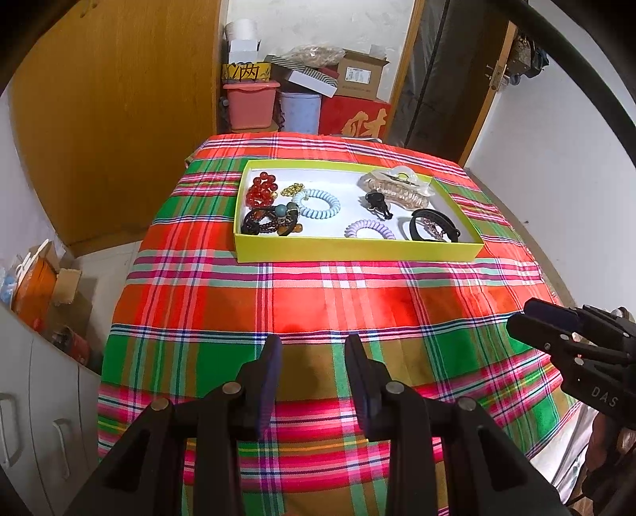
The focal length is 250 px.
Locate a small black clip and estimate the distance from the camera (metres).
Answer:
(378, 203), 0.275 metres

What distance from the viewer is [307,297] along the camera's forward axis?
0.670ft

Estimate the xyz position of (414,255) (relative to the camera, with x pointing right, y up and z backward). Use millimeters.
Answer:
(102, 22, -237)

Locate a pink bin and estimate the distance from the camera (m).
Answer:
(249, 104), 0.749 m

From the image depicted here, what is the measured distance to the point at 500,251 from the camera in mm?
295

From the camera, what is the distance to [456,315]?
212 mm

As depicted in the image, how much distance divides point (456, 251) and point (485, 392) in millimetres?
156

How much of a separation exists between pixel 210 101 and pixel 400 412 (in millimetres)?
797

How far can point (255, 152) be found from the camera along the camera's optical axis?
1.182ft

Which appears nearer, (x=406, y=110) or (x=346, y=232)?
(x=346, y=232)

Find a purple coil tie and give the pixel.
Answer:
(370, 229)

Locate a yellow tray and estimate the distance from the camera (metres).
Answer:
(358, 249), 0.219 metres

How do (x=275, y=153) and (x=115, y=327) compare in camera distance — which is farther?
(x=275, y=153)

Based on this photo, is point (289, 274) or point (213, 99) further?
point (213, 99)

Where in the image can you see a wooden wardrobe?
[119,119]

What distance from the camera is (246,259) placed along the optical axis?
21.1 centimetres

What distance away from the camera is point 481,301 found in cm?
22.9

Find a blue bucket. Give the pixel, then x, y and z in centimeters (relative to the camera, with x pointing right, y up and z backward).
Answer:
(300,112), at (-6.4, 71.1, -88.1)

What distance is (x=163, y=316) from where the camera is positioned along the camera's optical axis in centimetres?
17.1

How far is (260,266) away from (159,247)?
0.367 ft

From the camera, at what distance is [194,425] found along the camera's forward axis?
63 millimetres

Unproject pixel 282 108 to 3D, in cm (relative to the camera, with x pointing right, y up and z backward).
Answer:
(-14.2, 73.3, -87.1)

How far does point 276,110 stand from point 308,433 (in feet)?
3.78
